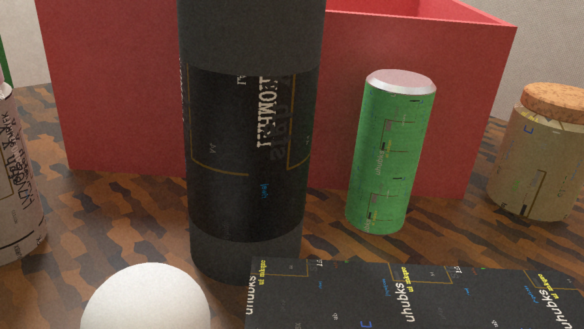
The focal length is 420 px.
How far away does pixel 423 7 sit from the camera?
58.8 centimetres

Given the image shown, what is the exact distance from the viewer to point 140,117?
15.66 inches

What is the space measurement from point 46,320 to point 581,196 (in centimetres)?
50.5

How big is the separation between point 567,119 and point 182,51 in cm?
31.3

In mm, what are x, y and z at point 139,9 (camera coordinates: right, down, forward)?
(-127, -128, 351)

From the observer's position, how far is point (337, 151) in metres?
0.41

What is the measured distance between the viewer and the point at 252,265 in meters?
0.28

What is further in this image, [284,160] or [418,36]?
[418,36]

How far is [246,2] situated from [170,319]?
160 mm

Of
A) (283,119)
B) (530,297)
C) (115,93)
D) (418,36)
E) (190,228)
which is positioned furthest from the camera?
(115,93)

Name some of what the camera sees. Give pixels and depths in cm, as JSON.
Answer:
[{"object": "jar", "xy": [541, 155], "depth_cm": 37.1}, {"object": "can", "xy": [388, 149], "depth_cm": 32.3}]

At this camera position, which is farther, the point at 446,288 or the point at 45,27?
the point at 45,27

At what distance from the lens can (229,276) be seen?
301mm

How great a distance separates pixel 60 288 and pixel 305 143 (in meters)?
0.20

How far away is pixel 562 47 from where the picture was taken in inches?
90.46

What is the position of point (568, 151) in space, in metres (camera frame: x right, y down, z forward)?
(0.235, -0.011, 0.361)

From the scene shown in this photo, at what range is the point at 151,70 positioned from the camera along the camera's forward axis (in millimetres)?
376

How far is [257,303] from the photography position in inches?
9.83
